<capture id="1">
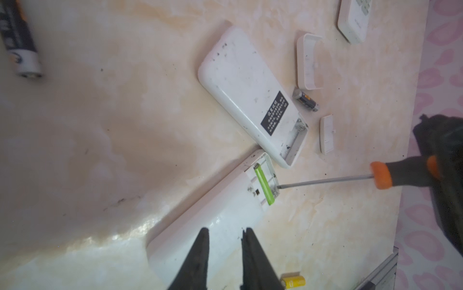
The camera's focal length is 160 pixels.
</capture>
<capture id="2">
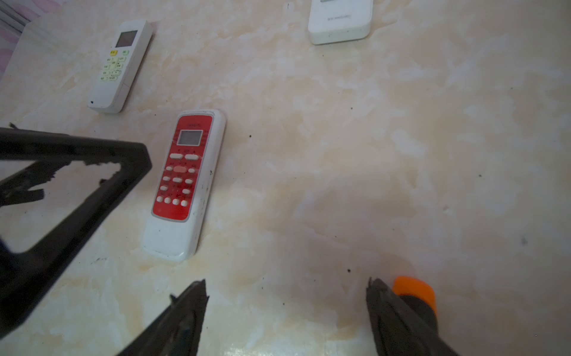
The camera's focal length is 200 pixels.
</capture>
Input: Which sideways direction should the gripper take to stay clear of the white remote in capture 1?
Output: Left
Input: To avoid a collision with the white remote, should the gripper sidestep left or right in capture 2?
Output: Right
